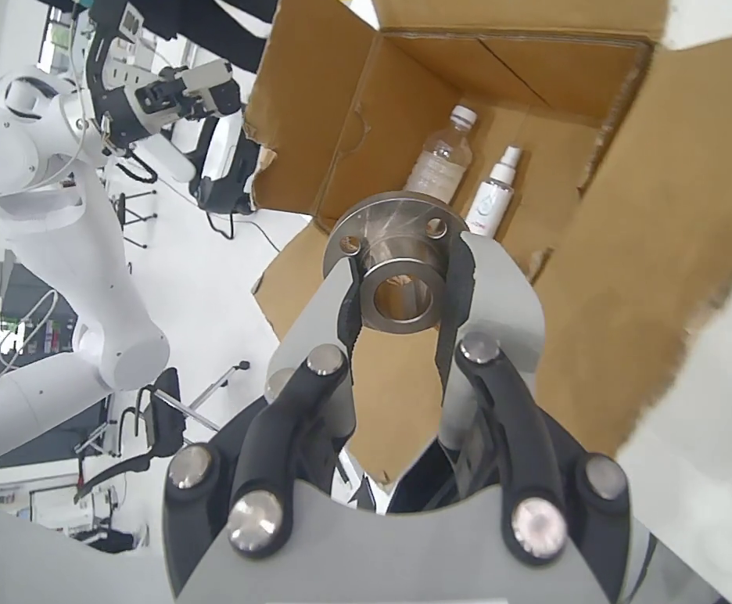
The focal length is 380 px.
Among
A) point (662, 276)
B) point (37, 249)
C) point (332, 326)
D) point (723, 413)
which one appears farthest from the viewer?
point (37, 249)

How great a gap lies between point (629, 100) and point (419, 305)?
20.1cm

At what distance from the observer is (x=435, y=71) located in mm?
433

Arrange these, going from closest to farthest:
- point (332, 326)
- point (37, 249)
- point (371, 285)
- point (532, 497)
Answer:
point (532, 497), point (332, 326), point (371, 285), point (37, 249)

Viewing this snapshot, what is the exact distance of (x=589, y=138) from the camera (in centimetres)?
34.4

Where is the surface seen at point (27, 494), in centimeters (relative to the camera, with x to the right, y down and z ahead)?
(-383.6, 217.7, 451.5)

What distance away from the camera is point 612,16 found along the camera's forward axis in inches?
7.19

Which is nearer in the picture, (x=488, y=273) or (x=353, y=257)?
(x=488, y=273)

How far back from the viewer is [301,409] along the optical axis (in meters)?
0.079

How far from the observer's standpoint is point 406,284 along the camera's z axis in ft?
0.436

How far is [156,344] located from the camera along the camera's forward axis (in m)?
0.592

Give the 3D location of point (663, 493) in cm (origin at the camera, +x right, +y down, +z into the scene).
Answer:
(25.6, 16.9, 30.2)

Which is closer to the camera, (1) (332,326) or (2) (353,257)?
(1) (332,326)

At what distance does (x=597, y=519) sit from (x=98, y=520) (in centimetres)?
555.8

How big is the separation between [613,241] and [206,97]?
0.405 meters

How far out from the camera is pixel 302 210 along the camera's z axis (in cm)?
45.4

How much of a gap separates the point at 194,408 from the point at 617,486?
8.580 feet

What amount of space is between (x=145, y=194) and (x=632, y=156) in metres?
5.303

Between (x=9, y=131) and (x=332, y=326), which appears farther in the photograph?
(x=9, y=131)

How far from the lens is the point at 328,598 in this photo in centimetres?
5.4

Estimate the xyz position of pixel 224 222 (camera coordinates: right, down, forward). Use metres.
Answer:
(-1.088, -0.608, 2.924)

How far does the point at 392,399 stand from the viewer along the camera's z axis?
300mm

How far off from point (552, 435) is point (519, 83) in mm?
375
